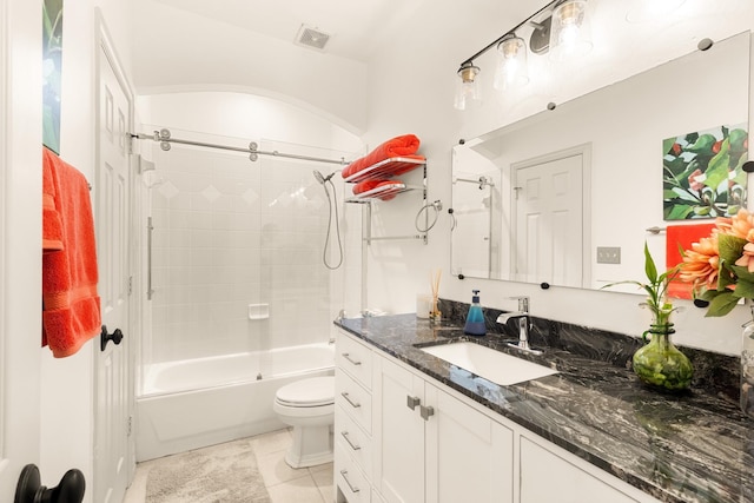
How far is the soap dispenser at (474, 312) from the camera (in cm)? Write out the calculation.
Endpoints: (478, 289), (473, 335)
Actual size ≈ 20.4 cm
Apparent size = sqrt((478 - 473)^2 + (335 - 289)^2) = 46 px
Focal length ≈ 370 px
Depth = focal length * actual size / apparent size = 370 * 20.4 / 46 = 164.1 cm
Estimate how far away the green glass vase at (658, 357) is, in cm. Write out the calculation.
Endpoints: (666, 324), (666, 390)
Actual size ≈ 16.9 cm
Apparent size = 390 - 324 = 66 px
Depth = focal length * actual size / apparent size = 370 * 16.9 / 66 = 94.7 cm
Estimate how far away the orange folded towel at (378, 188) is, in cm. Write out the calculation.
Endpoints: (352, 189), (403, 188)
Actual size ≈ 32.0 cm
Apparent size = sqrt((403 - 352)^2 + (189 - 188)^2) = 51 px
Depth = focal length * actual size / apparent size = 370 * 32.0 / 51 = 232.2 cm
